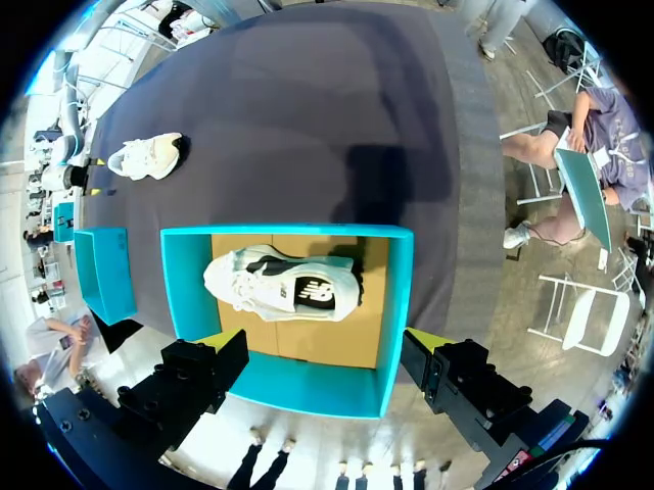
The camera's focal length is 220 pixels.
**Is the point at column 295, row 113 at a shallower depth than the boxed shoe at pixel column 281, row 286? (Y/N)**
N

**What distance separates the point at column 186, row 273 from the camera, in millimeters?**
341 mm from the camera.

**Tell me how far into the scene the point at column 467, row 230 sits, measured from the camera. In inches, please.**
Somewhere near 13.1 in.

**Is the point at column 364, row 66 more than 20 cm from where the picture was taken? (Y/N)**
Y

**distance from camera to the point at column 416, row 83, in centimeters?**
Maybe 30.5 cm.

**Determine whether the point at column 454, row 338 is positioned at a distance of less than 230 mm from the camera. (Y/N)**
N

